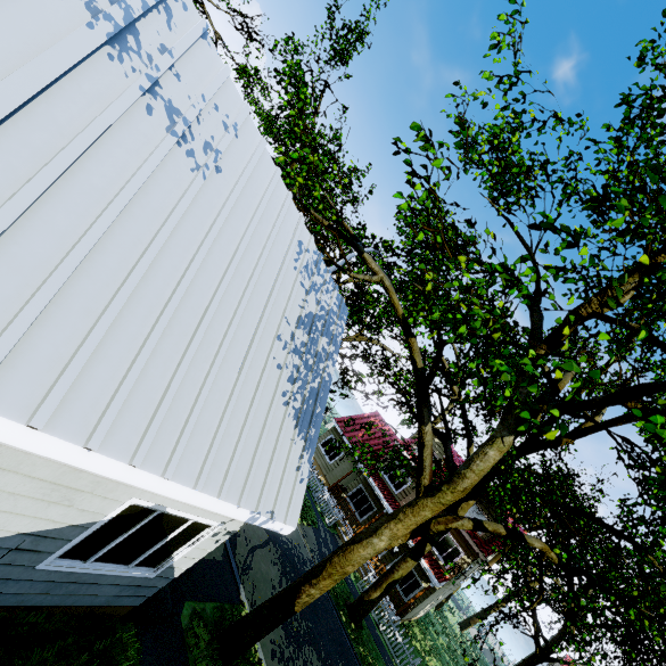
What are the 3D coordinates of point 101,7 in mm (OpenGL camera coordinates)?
(-2097, 2959, -3378)

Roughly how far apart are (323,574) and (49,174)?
8105 mm

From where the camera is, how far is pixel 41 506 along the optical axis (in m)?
3.94

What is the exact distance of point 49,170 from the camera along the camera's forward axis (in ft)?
9.54

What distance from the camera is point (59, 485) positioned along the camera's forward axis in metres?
3.90

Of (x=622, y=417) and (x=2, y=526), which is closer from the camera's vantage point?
(x=2, y=526)

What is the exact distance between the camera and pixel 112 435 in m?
3.37

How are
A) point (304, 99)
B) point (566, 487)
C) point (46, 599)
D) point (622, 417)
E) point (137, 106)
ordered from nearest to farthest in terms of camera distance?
1. point (137, 106)
2. point (46, 599)
3. point (304, 99)
4. point (622, 417)
5. point (566, 487)

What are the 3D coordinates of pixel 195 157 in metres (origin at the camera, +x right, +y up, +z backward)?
(-1.64, 2.09, -4.39)

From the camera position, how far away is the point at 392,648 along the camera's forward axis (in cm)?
1750

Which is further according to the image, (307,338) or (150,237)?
(307,338)

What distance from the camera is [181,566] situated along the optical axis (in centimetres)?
620

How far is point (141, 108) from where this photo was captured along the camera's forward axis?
373 centimetres

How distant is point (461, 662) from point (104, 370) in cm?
4084

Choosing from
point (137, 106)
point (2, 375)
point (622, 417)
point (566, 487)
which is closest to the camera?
point (2, 375)

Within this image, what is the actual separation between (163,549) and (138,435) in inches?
128

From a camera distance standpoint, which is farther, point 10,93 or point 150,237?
point 150,237

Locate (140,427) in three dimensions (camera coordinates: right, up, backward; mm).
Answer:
(-1903, -936, -3643)

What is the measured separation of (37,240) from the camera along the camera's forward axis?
2863mm

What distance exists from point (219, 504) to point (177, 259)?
3114 millimetres

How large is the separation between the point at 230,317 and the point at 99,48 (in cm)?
292

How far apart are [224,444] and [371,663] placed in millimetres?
15659

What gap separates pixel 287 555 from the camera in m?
14.2
